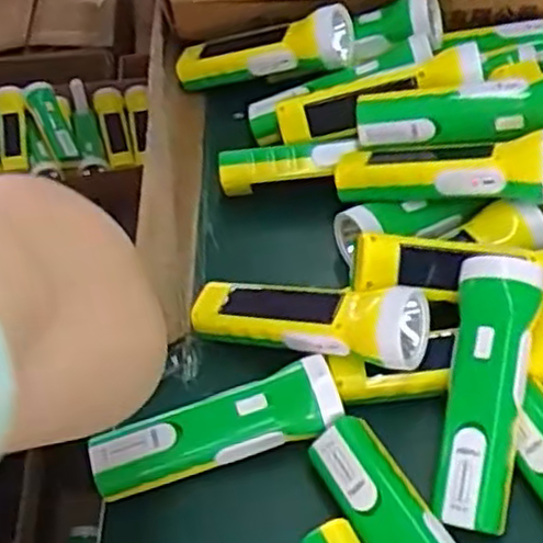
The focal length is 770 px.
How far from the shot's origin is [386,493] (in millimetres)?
460

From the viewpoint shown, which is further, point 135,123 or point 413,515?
point 135,123

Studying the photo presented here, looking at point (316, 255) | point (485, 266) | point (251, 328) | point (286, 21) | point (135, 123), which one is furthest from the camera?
point (135, 123)

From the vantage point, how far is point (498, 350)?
0.477m

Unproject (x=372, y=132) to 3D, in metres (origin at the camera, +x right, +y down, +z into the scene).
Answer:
(0.078, -0.107, 0.606)

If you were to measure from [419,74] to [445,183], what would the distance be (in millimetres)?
105

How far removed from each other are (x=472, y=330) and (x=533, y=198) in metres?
0.132

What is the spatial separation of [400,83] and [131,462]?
35.8 cm

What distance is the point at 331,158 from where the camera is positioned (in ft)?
2.114

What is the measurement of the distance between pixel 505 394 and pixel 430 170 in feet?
0.604

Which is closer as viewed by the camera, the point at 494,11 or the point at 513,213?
the point at 513,213

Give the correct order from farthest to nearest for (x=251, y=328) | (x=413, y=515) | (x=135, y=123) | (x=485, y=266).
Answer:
(x=135, y=123) → (x=251, y=328) → (x=485, y=266) → (x=413, y=515)

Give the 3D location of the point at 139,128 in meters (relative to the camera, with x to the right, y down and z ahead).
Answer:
(-0.240, -0.259, 1.414)

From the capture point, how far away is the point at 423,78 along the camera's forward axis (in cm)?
62.3

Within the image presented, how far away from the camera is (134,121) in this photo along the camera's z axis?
1.403 metres

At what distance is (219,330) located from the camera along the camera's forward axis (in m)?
0.559

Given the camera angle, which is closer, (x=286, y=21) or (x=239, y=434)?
(x=239, y=434)

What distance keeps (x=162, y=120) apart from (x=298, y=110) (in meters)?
0.222

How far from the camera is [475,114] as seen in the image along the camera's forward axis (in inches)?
23.24

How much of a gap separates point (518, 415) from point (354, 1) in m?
0.419

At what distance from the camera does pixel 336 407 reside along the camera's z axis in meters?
0.505

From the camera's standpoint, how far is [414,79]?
0.623m

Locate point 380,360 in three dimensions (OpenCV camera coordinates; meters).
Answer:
(0.071, 0.058, 0.502)
